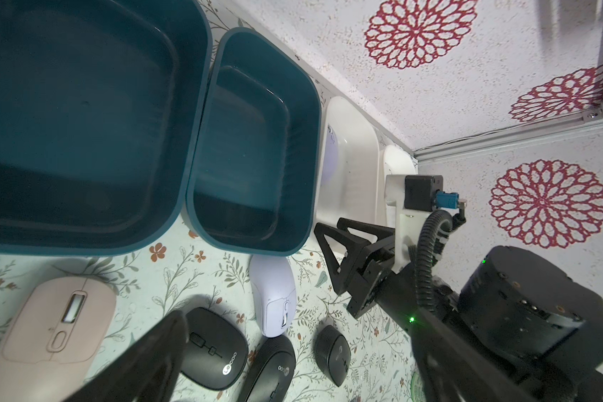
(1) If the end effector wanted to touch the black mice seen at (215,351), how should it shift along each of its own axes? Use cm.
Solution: The fingertips will meet the black mice seen at (215,351) after a gripper-frame move of 9.0 centimetres to the left, 16.8 centimetres down and 8.7 centimetres forward.
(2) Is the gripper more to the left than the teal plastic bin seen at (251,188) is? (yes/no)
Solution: no
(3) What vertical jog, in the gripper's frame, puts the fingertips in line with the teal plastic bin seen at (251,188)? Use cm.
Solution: Move 6.5 centimetres down.
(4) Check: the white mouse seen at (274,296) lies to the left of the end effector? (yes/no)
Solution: yes
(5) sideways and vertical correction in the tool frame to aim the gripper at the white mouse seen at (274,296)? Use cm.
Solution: Shift 3.5 centimetres to the left and 16.4 centimetres down.
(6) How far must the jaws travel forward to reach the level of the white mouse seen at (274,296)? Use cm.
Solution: 14.9 centimetres.
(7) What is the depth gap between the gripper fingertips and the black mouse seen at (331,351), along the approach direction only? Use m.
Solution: Roughly 0.158 metres.
